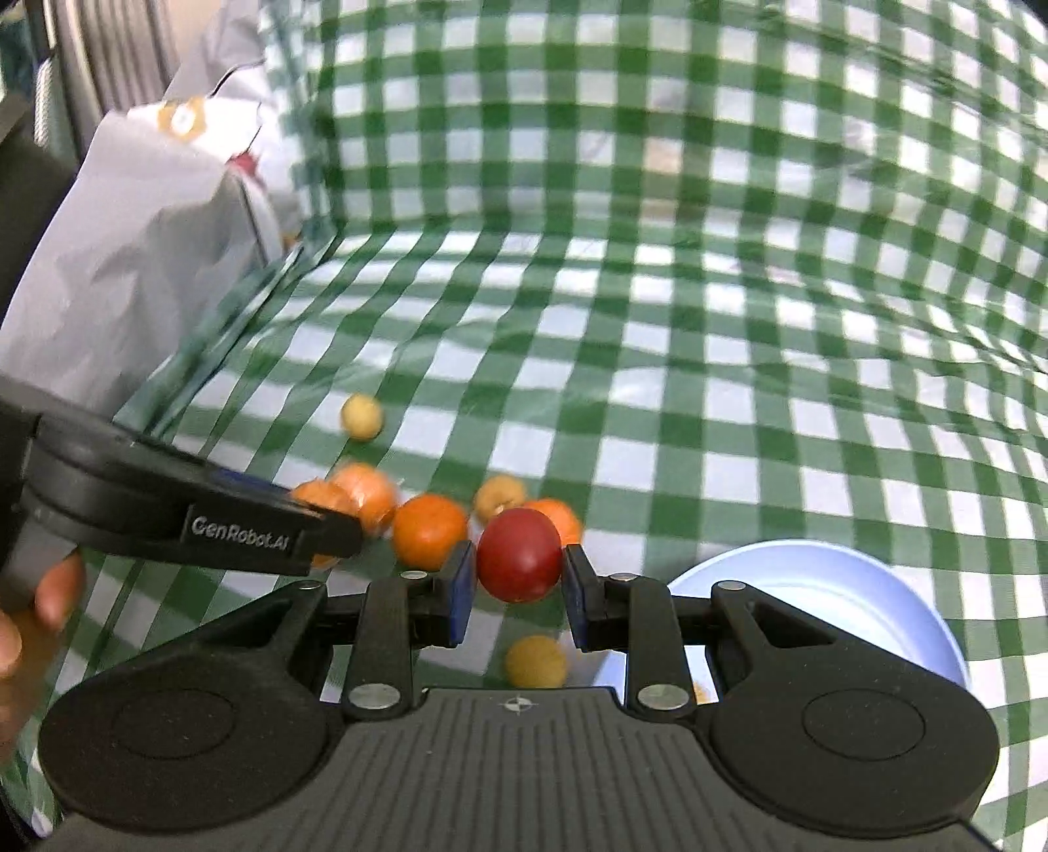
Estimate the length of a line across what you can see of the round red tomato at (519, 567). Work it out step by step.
Physical size ≈ 2.9 cm
Endpoints: (519, 506), (519, 602)
Size in pixels = 602 - 506 = 96 px
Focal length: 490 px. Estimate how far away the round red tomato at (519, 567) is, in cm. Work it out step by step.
Depth = focal length · physical size / size in pixels = 490 · 2.9 / 96 = 14.8 cm
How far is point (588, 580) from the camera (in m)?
0.109
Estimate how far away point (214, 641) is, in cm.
6.3
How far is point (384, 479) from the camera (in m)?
0.243
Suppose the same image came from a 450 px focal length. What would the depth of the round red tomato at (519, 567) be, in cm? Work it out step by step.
Depth = focal length · physical size / size in pixels = 450 · 2.9 / 96 = 13.6 cm
